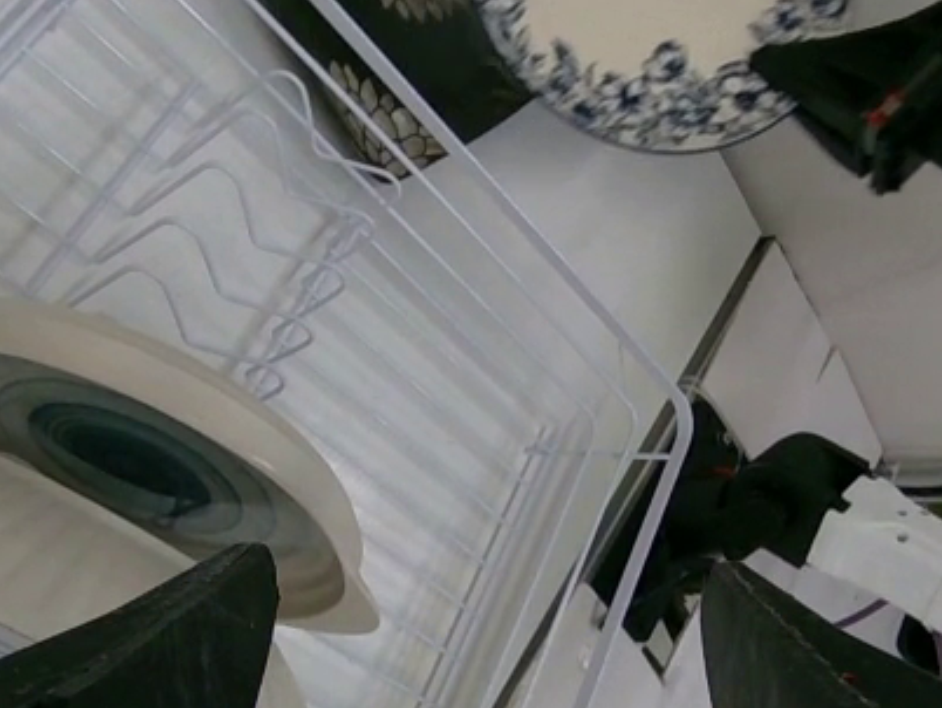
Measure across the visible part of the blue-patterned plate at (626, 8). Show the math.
True size ≈ 20.0 cm
Opposite edges: (486, 24), (847, 24)
Size in pixels = 847 - 486 = 361 px
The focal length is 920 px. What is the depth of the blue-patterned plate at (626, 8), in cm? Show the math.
Depth = focal length * true size / size in pixels = 920 * 20.0 / 361 = 51.0 cm
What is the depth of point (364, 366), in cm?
53.6
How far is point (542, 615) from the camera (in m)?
0.629
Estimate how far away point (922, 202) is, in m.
0.748
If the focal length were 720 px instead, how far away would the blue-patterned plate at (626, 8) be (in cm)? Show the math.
Depth = focal length * true size / size in pixels = 720 * 20.0 / 361 = 39.9 cm
